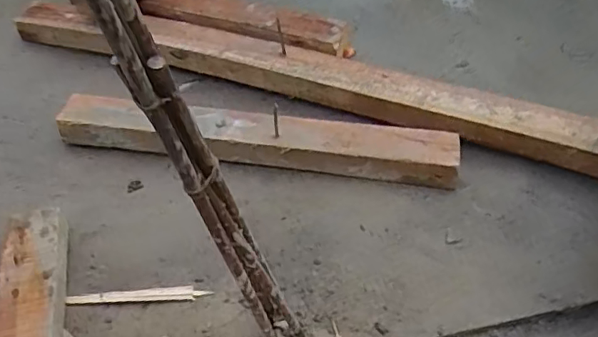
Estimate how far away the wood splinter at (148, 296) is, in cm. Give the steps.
Endpoints: (66, 297), (214, 292)
Real size ≈ 15.4 cm
Size in pixels = √((214 - 66)² + (297 - 292)²) = 148 px
Focal length ≈ 570 px
Distance = focal length · real size / size in pixels = 570 · 15.4 / 148 = 59.3 cm
